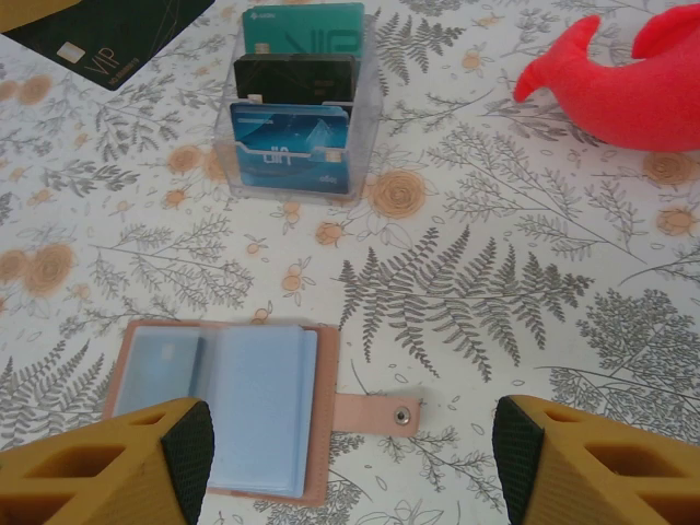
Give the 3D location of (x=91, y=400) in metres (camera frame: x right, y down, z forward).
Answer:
(-0.183, 0.098, 0.301)

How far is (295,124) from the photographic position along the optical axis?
295 mm

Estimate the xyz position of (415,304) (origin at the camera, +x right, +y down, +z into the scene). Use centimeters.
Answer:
(4.1, 2.8, 27.9)

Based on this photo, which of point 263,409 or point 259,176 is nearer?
point 263,409

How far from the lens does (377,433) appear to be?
253mm

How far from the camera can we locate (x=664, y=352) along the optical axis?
0.239 meters

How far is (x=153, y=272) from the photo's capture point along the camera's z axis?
13.02 inches

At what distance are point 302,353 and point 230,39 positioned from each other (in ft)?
1.039

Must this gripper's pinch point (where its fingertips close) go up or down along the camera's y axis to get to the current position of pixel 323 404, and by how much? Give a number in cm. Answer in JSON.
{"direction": "down", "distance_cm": 5.3}

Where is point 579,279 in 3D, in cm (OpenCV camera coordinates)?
(14.0, 1.1, 26.3)

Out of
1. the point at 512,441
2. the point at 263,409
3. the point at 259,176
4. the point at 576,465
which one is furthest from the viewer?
the point at 259,176

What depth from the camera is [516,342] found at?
0.844 feet

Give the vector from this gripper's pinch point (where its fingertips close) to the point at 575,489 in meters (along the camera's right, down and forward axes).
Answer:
(0.032, -0.001, -0.031)

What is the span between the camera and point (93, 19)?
188mm

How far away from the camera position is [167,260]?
332mm

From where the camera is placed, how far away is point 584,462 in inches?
2.52

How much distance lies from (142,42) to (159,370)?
0.651 feet

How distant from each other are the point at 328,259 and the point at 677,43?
0.820 feet

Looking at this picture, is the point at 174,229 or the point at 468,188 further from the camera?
the point at 174,229

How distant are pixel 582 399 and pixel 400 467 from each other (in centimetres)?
10.9

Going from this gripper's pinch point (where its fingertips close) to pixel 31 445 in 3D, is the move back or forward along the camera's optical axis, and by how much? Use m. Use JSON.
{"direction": "back", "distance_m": 0.023}

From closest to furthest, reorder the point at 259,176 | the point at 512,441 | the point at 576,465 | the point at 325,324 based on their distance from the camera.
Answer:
the point at 576,465 → the point at 512,441 → the point at 325,324 → the point at 259,176

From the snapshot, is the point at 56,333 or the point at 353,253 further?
the point at 56,333

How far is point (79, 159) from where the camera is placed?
39.4cm

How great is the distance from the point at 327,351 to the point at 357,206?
107 millimetres

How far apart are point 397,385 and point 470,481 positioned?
0.065m

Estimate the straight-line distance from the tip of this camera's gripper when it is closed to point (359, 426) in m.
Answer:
0.175
